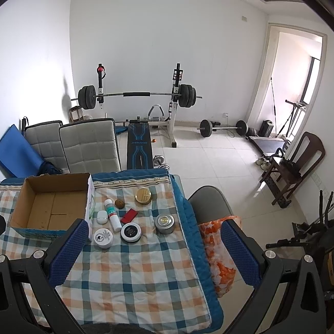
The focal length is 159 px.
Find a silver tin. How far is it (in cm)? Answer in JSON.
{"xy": [164, 223], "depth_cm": 56.0}
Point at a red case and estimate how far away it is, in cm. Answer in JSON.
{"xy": [129, 215], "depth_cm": 60.8}
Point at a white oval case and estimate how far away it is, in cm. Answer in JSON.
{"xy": [101, 217], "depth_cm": 58.7}
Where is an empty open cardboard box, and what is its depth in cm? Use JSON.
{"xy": [51, 205], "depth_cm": 59.9}
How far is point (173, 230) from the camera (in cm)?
56.7
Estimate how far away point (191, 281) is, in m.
0.430
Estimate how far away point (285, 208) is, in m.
1.511
